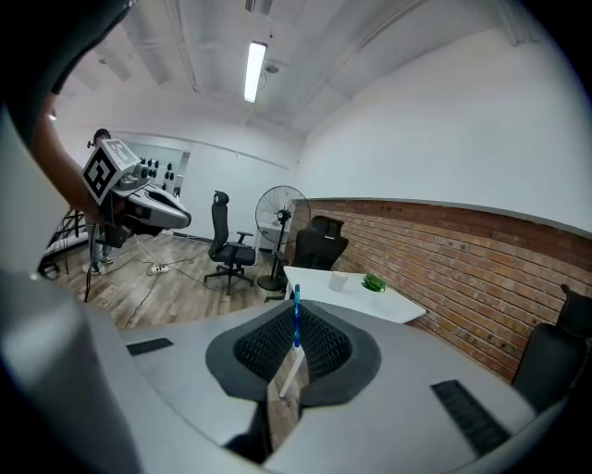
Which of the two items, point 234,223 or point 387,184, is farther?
point 234,223

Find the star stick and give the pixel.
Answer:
(296, 318)

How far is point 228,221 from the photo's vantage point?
2848mm

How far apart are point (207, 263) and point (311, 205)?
80.36 inches

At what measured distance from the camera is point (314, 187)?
2233mm

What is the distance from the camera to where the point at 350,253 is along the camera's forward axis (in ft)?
4.79

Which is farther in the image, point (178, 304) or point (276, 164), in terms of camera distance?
point (276, 164)

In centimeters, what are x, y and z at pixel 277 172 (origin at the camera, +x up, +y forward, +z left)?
(143.7, 302.7, 46.4)

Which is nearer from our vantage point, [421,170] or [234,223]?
[421,170]

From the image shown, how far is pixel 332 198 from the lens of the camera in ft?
5.73

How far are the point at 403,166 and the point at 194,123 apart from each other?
376.7 centimetres

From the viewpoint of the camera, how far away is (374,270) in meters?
1.15

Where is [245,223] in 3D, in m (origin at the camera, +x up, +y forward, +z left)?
(0.264, 2.976, 1.140)

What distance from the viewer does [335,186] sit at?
1701 mm

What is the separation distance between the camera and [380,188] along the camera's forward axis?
3.530 ft

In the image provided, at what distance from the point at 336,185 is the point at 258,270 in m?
1.80

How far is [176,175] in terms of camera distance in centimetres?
295.5

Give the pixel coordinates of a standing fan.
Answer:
(281, 207)

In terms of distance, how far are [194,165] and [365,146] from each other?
3.13 metres
